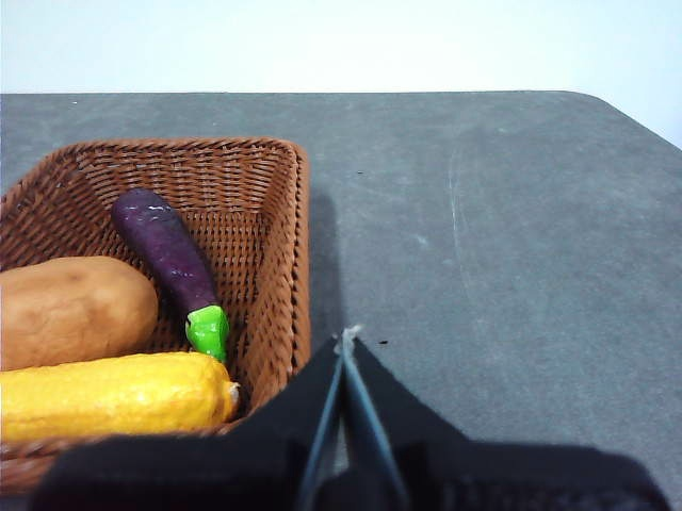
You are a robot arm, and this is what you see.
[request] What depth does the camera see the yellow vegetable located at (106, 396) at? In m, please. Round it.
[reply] The distance between the lens and the yellow vegetable located at (106, 396) is 0.20 m.
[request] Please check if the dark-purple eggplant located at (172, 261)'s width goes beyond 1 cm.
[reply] yes
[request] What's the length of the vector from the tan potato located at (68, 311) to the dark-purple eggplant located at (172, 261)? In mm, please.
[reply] The estimated distance from the dark-purple eggplant located at (172, 261) to the tan potato located at (68, 311) is 69 mm.
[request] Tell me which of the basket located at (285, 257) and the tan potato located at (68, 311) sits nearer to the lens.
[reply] In the depth comparison of the basket located at (285, 257) and the tan potato located at (68, 311), the closer one is the tan potato.
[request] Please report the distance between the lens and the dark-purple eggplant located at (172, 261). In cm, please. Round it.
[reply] The dark-purple eggplant located at (172, 261) is at a depth of 28 cm.
